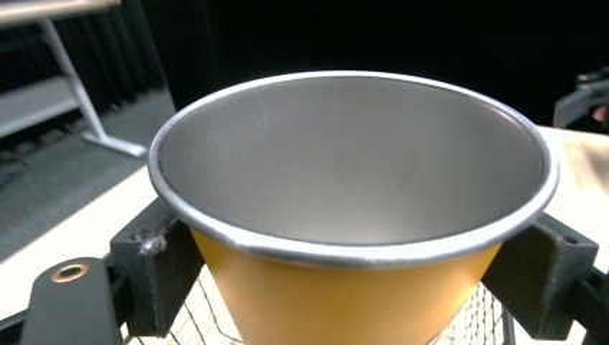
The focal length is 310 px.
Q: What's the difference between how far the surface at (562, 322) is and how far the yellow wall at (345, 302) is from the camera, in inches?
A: 0.8
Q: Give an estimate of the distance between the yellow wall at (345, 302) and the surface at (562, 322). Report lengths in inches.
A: 2.2
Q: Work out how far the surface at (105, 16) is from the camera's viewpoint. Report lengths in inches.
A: 81.2
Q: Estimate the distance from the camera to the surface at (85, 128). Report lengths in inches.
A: 80.2
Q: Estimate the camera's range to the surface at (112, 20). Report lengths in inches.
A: 82.9
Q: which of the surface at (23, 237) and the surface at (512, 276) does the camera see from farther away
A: surface at (23, 237)
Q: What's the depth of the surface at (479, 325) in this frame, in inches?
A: 7.9
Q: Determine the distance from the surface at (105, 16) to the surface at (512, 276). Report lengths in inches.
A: 104.1
